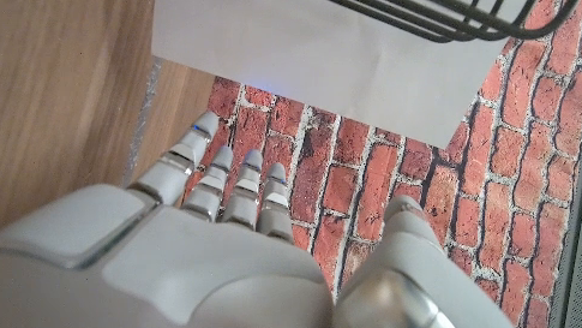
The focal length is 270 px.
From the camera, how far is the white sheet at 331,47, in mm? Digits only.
171
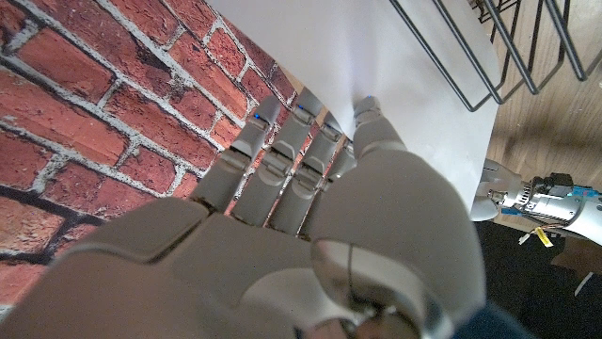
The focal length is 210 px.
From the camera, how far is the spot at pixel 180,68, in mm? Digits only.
402
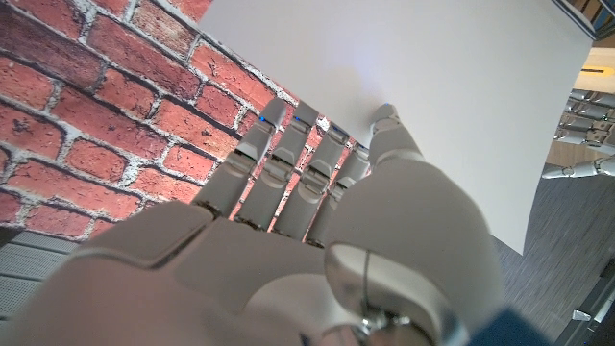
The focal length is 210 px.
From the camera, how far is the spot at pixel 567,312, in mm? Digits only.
1094
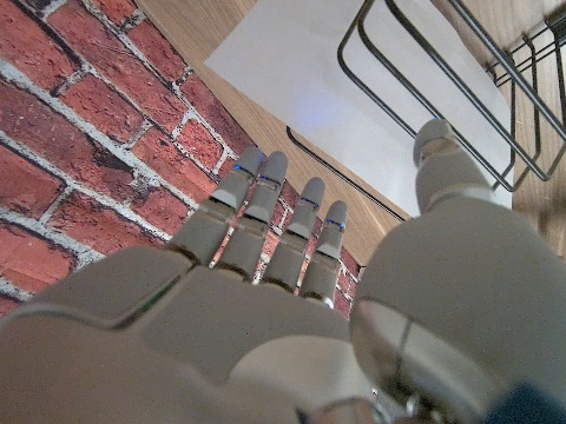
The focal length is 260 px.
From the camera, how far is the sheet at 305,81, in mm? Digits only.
167
